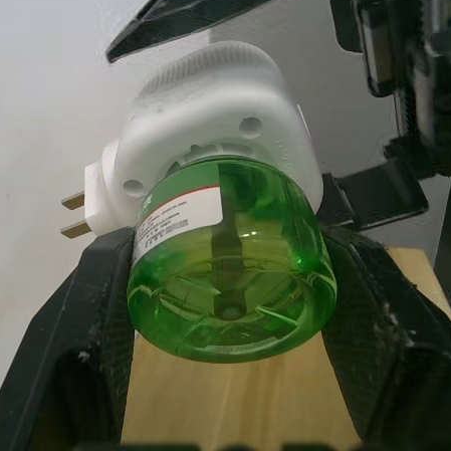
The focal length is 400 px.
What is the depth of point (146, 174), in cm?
9.8
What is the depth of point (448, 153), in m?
0.095
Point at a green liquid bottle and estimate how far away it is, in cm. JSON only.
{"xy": [232, 284], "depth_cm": 7.2}
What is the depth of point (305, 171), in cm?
9.6
